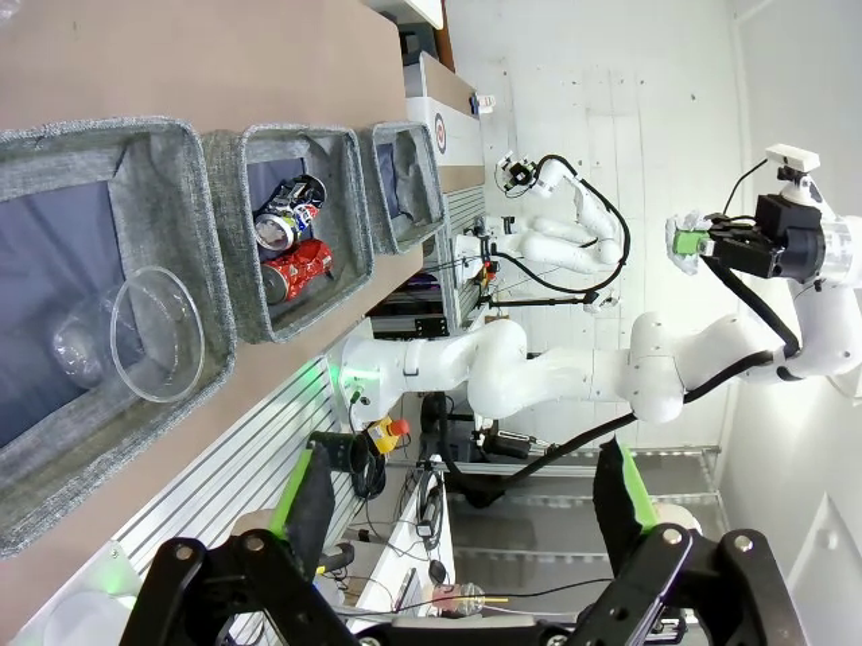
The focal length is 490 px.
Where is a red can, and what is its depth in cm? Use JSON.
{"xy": [291, 269], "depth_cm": 55.0}
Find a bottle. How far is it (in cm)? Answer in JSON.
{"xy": [384, 434], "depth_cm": 113.0}
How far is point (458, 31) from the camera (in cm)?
342.2
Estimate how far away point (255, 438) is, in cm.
76.8
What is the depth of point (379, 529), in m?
1.155
